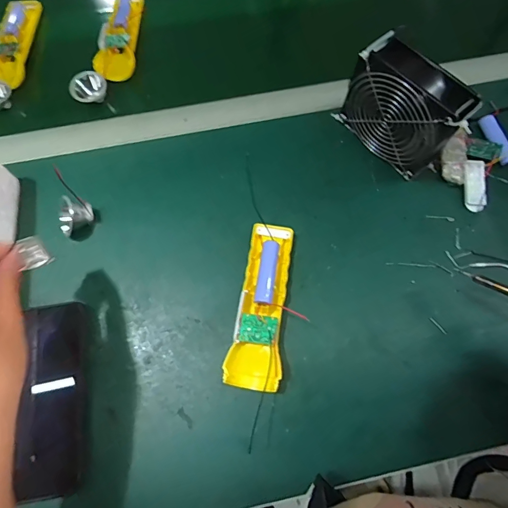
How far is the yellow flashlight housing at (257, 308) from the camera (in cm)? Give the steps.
Endpoints: (266, 224), (252, 391)
Physical span: about 17.2 cm
Span in the image = sqrt((266 - 252)^2 + (391 - 224)^2) = 168 px
Focal length: about 380 px
Depth = focal length * physical span / span in the image = 380 * 17.2 / 168 = 38.9 cm
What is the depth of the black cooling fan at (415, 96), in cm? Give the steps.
Endpoints: (358, 55), (457, 131)
Physical span: about 13.8 cm
Span in the image = sqrt((457 - 358)^2 + (131 - 55)^2) = 125 px
Depth = focal length * physical span / span in the image = 380 * 13.8 / 125 = 42.0 cm
